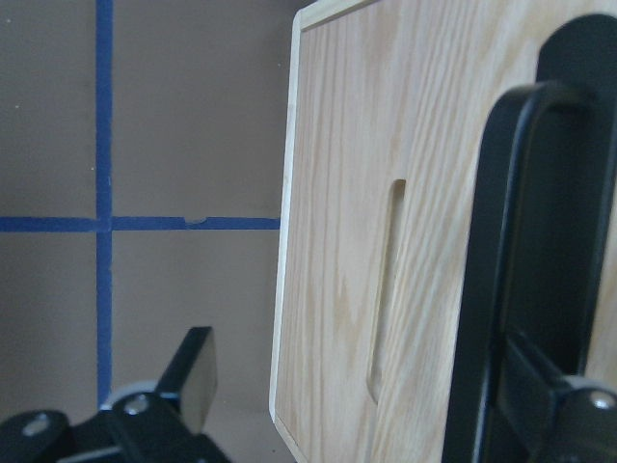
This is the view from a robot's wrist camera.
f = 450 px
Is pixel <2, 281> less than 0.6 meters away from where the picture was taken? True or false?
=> true
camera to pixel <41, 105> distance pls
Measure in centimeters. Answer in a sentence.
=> The distance from the camera to pixel <41, 105> is 28.5 centimeters.
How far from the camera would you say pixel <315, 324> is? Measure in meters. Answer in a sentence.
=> The distance from the camera to pixel <315, 324> is 0.315 meters.
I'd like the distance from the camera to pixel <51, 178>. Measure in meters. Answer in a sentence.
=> From the viewpoint of this photo, pixel <51, 178> is 0.297 meters away.
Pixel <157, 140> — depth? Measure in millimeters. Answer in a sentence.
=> Pixel <157, 140> sits 320 millimeters from the camera.
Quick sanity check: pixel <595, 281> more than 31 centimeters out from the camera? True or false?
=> false
